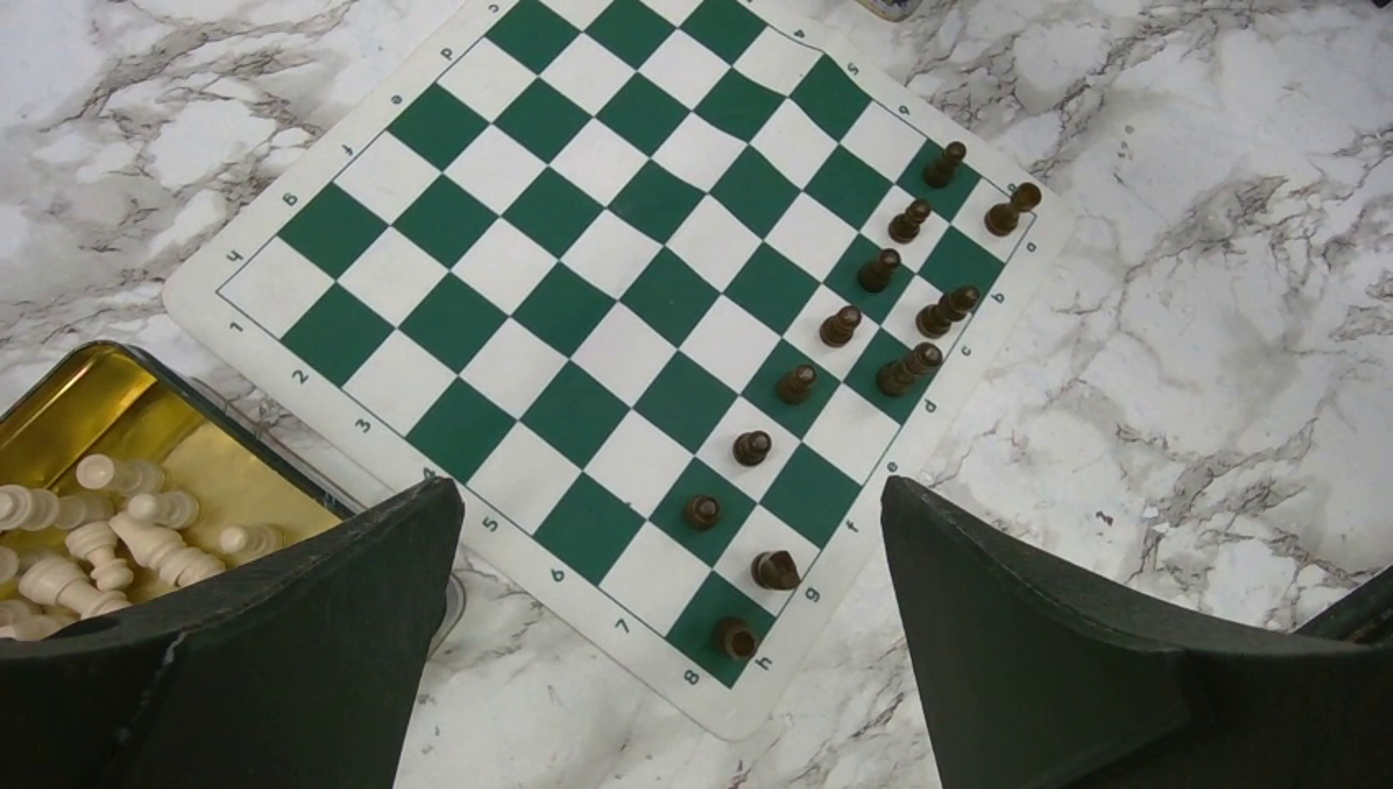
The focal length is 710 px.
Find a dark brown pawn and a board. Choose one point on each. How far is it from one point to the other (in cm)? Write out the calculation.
Dark brown pawn: at (1002, 217), depth ≈ 37.6 cm
Board: at (524, 286), depth ≈ 34.4 cm
Offset in the image plane ≈ 24.9 cm
Depth offset = 37.6 - 34.4 = 3.2 cm
Straight-line distance = sqrt(offset in the image plane^2 + depth offset^2) = sqrt(24.9^2 + 3.2^2) = 25.1 cm
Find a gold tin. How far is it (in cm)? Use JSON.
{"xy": [114, 406], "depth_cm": 29.8}
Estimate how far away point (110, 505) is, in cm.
28.9
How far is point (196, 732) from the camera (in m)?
0.071
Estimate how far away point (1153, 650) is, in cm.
6.1
